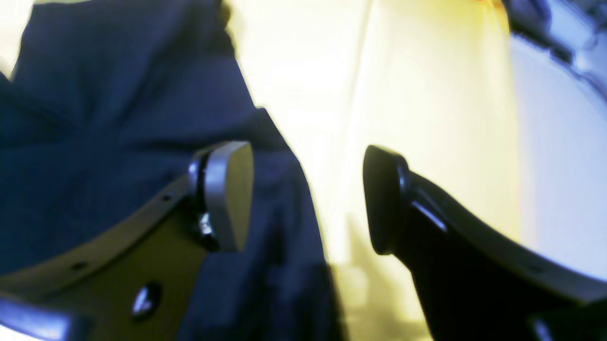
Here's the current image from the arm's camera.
1. Which of the two, the spot at (258, 168) or the spot at (224, 318), is further from the camera?
A: the spot at (258, 168)
B: the spot at (224, 318)
A
2. Tell me if the spot at (223, 95) is farther away than the spot at (412, 97).
A: No
B: Yes
A
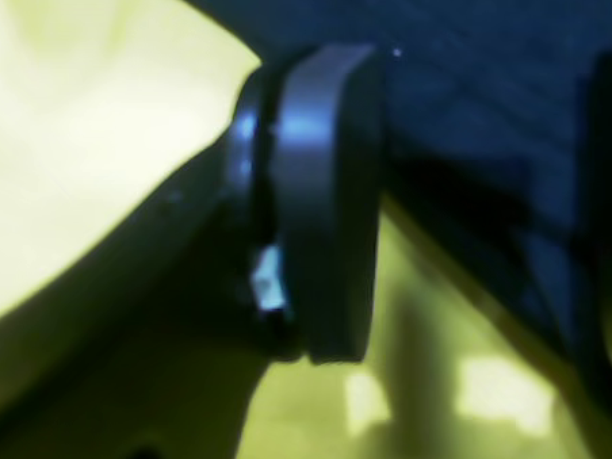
3. Which of the two, the spot at (417, 332) or the spot at (291, 4), is further from the camera?
A: the spot at (417, 332)
B: the spot at (291, 4)
A
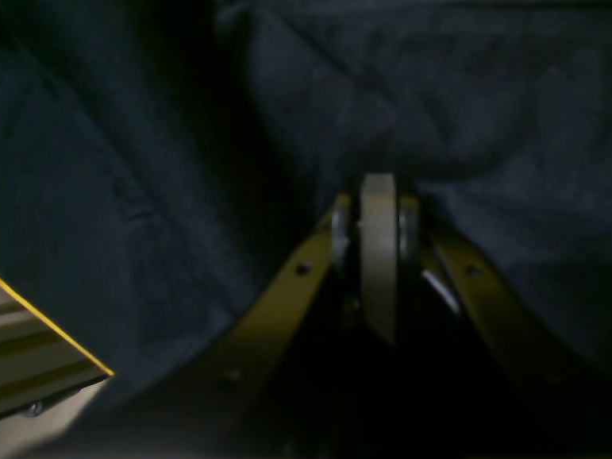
4. Which of the two, the spot at (516, 26) or the spot at (518, 323), is further from the camera?
A: the spot at (518, 323)
B: the spot at (516, 26)
B
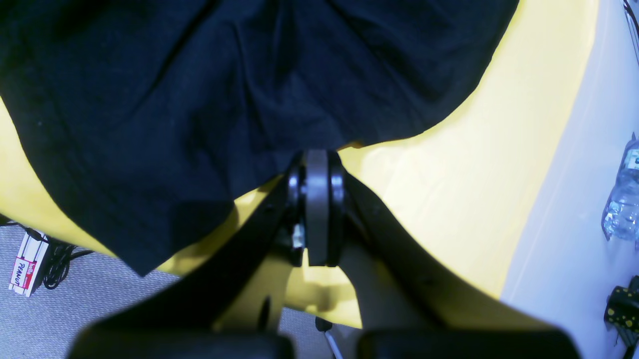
5. Which of the two, the spot at (97, 256) or the spot at (121, 99), is further from the camera?
A: the spot at (121, 99)
B: the spot at (97, 256)
B
